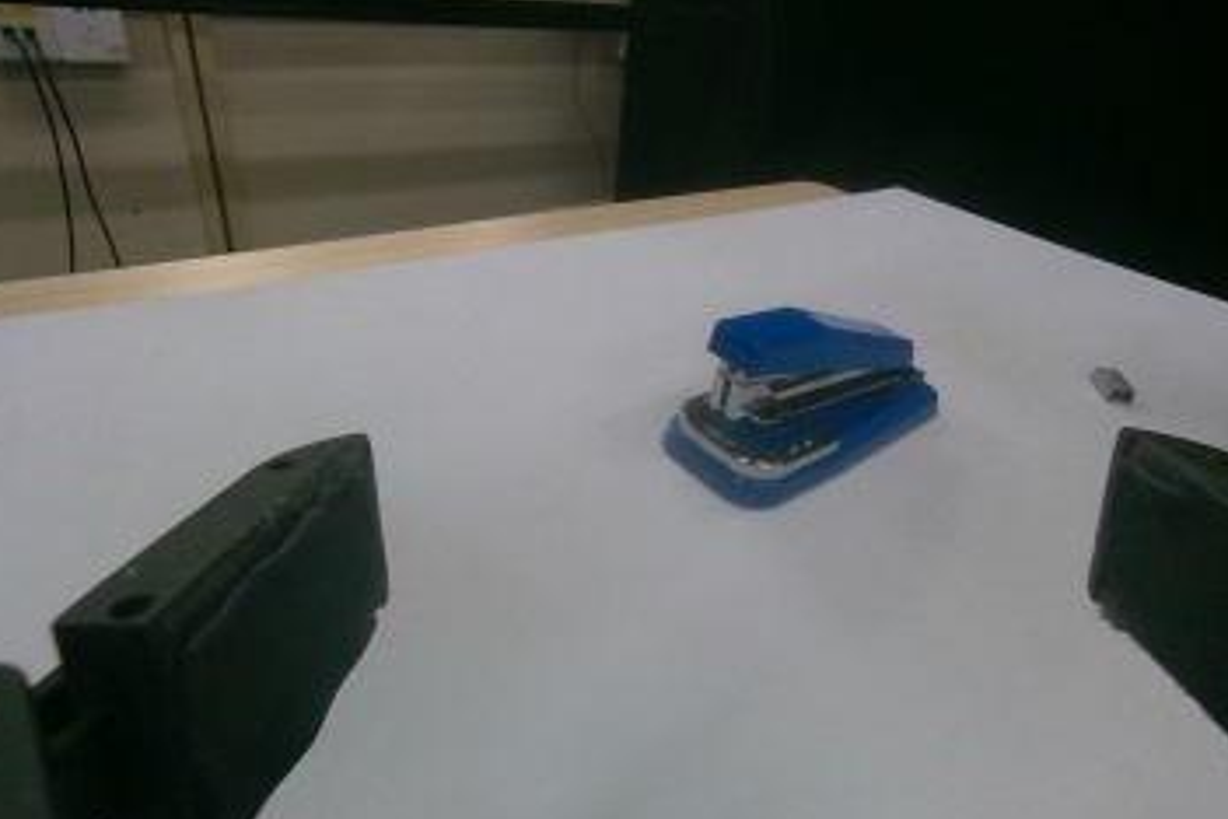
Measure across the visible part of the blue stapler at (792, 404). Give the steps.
Physical size ≈ 7.1 cm
Edges: (745, 315), (829, 473)
Size in the image = √((829 − 745)² + (473 − 315)²) = 179 px
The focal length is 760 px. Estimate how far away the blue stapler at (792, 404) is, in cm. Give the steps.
Depth = focal length × physical size / size in the image = 760 × 7.1 / 179 = 30.1 cm
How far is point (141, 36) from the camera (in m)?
1.18
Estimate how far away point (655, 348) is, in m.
0.38
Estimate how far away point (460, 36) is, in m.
1.51
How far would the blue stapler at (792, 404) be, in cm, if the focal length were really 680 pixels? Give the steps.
Depth = focal length × physical size / size in the image = 680 × 7.1 / 179 = 27.0 cm
